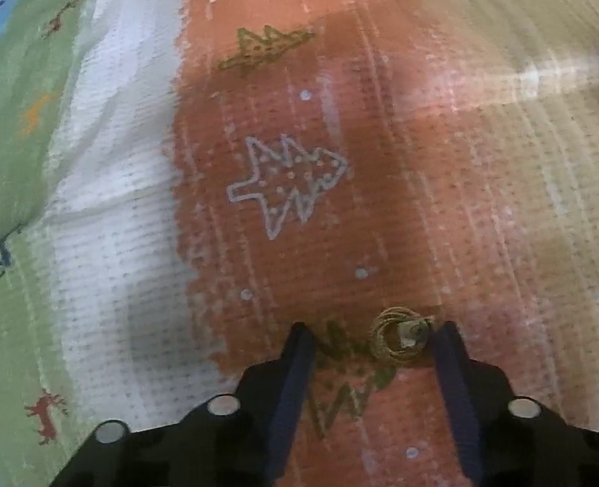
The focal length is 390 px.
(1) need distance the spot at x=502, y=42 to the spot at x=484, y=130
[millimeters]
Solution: 42 millimeters.
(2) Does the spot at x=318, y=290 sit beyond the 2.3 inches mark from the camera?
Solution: Yes.
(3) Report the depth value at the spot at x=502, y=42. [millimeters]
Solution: 125 millimeters.
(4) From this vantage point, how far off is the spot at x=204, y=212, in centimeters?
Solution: 13.7 centimeters.
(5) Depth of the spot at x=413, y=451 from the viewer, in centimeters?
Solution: 10.6 centimeters.
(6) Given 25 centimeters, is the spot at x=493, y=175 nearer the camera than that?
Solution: Yes.
